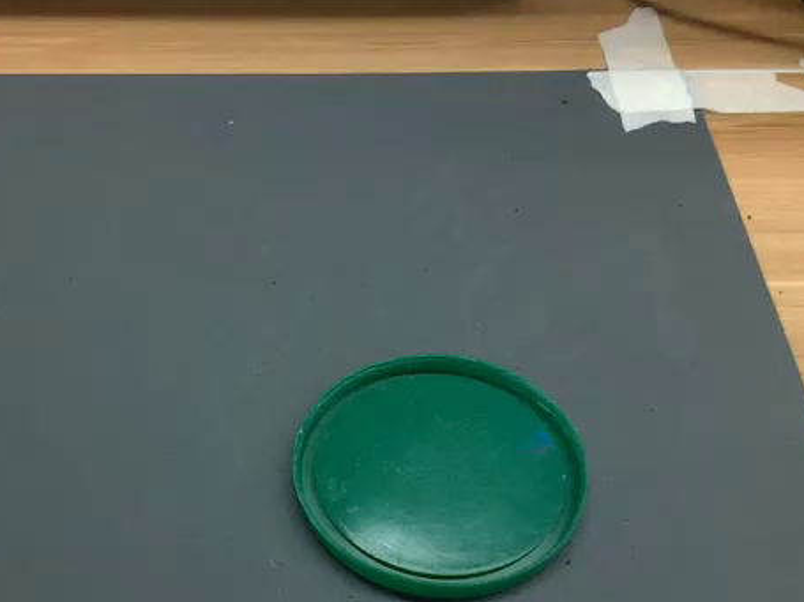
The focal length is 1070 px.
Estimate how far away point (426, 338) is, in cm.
35.8
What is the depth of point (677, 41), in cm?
46.7
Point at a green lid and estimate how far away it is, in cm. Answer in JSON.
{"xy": [442, 482], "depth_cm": 31.2}
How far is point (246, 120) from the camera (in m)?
0.445
